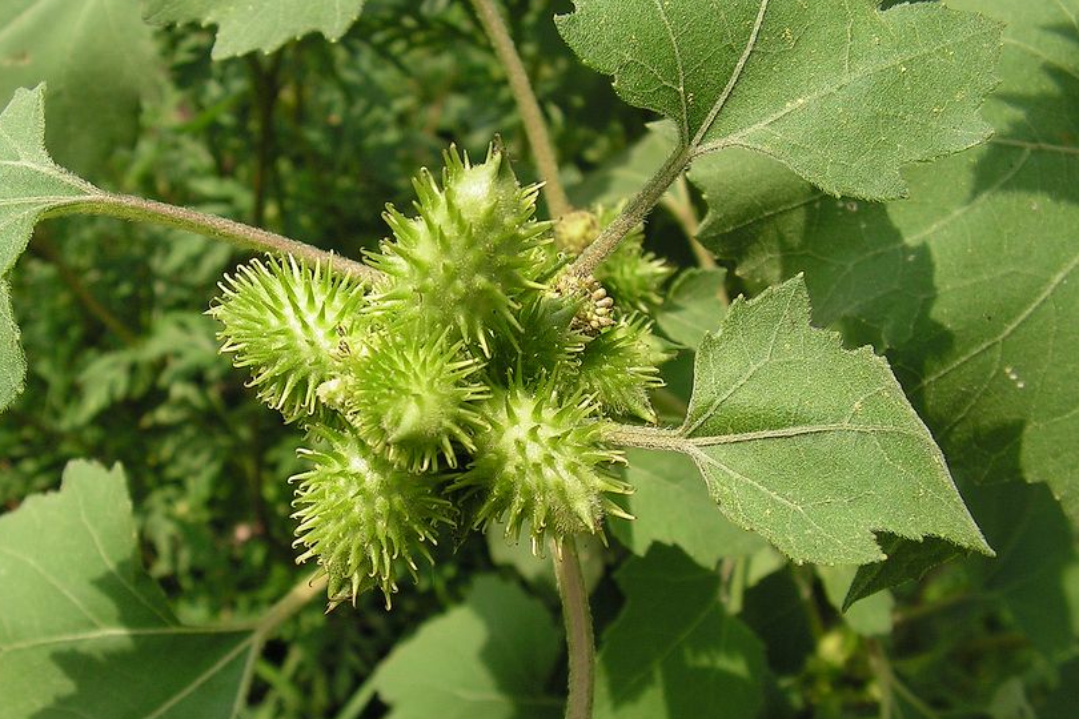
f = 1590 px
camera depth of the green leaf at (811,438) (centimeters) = 18.2
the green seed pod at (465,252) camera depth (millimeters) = 180
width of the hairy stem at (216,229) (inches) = 0.1
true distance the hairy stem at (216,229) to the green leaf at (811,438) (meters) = 0.077
